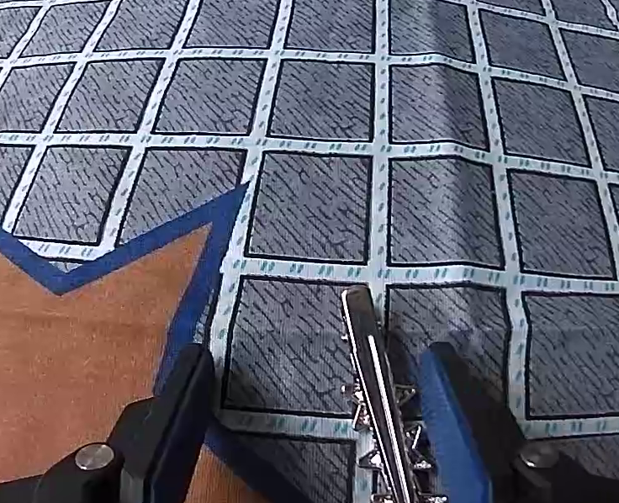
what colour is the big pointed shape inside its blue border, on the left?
Orange-brown
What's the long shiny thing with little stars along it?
A metal hair clip
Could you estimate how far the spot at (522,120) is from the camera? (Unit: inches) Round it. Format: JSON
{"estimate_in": 7}
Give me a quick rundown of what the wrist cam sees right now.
A patterned fabric with a grid of pale lines fills the view, with part of a blue-edged pointed shape at the left. A shiny metal hair clip with star decorations lies near the bottom centre. Two dark gripper fingers come in from the bottom edge, one on either side of it.
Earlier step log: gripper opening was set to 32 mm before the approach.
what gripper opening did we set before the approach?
32 mm
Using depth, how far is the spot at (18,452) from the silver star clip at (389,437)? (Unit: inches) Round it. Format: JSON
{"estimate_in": 4}
